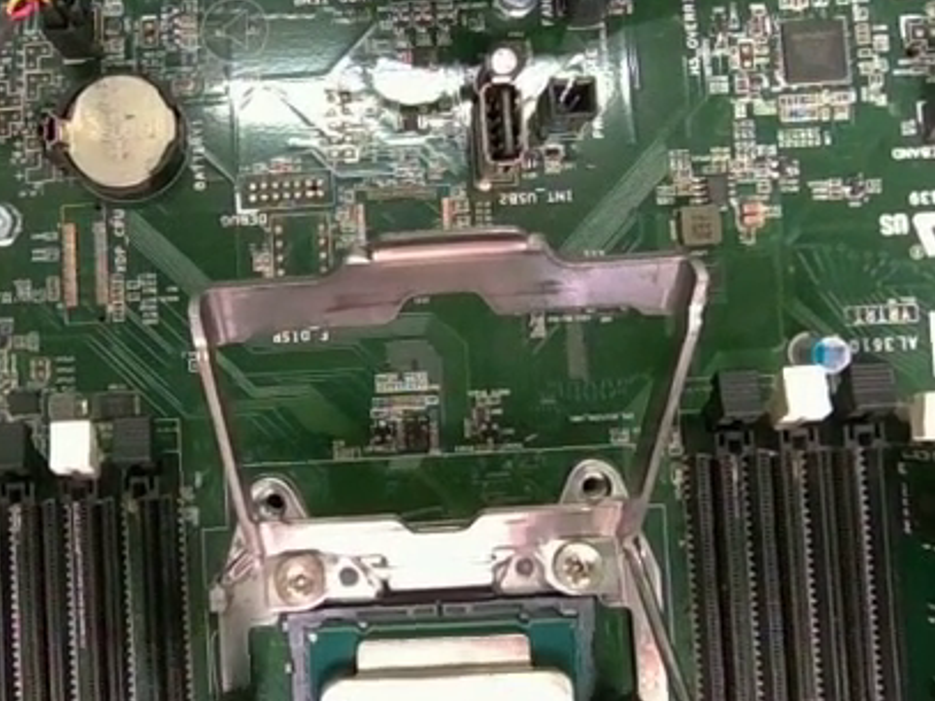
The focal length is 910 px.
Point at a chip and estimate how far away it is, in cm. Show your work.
Pixel: (814, 42)
Edges: (782, 51), (846, 51)
Apparent size = 846 - 782 = 64 px
True size ≈ 1.1 cm
Depth = focal length × true size / apparent size = 910 × 1.1 / 64 = 15.6 cm
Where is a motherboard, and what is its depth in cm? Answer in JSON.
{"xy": [835, 125], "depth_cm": 15.8}
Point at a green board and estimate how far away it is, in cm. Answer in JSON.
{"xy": [768, 95], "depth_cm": 15.9}
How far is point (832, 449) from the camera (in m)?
0.147
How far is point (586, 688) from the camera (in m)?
0.150
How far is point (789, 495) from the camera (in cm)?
15.1
